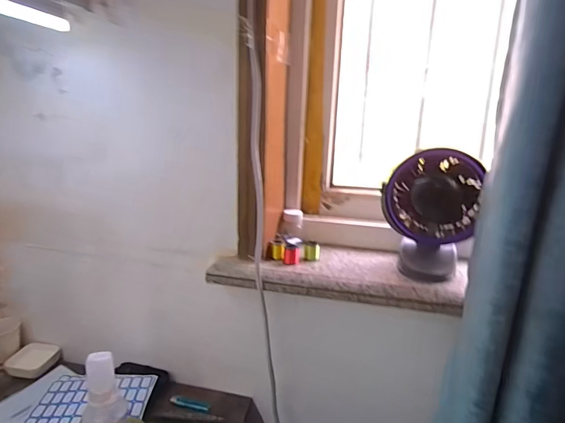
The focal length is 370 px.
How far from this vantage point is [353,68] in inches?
31.22

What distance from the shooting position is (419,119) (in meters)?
0.804

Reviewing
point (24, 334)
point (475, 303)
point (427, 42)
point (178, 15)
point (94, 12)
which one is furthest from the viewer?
point (24, 334)

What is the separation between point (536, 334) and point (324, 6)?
618 millimetres

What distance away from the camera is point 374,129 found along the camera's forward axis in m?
0.827

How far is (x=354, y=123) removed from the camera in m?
0.820

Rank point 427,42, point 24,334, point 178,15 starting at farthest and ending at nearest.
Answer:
point 24,334, point 427,42, point 178,15

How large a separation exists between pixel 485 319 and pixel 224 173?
59.3 cm

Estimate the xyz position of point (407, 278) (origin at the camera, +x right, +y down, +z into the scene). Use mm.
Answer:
(199, 107, 596)

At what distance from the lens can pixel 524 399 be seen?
18.03 inches

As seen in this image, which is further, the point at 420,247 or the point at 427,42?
the point at 427,42

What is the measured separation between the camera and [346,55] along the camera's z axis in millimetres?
785

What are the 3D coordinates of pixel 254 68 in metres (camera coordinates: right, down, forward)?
(-0.043, -0.214, 0.552)

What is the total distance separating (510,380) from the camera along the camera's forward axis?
476mm

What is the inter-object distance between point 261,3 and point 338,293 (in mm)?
444

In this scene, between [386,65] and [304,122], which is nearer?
[304,122]

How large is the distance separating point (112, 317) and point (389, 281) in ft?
1.997

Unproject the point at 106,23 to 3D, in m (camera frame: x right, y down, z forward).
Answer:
(-0.287, -0.307, 0.598)

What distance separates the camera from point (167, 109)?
795mm

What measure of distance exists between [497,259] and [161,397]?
62.1 centimetres

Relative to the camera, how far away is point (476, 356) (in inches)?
18.26

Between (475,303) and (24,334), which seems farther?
(24,334)

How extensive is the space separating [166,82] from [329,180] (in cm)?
39.2
